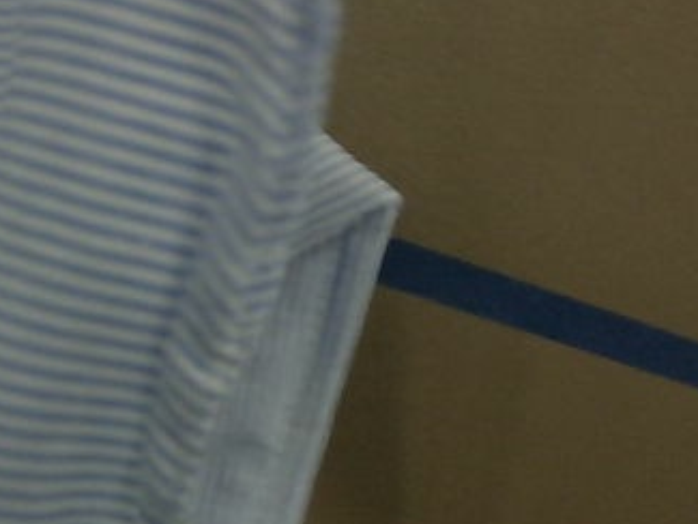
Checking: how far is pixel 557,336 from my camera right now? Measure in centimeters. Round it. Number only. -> 21
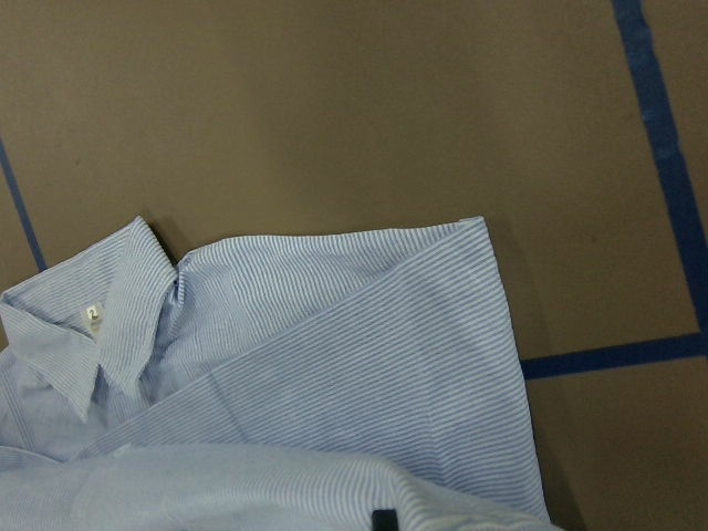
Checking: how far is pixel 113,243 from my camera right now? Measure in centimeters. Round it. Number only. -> 34
